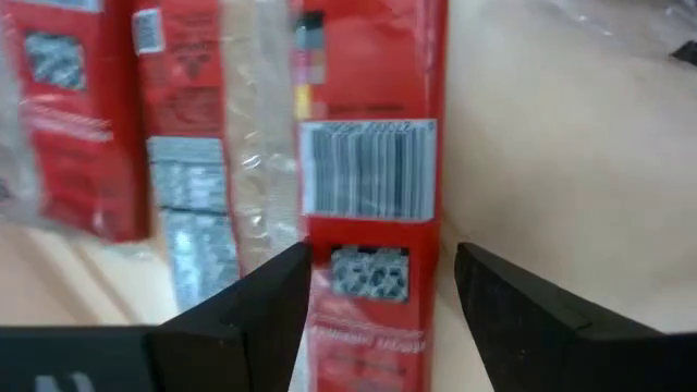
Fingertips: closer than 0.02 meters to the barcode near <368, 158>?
no
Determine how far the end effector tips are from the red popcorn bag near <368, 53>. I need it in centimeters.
5.9 centimeters
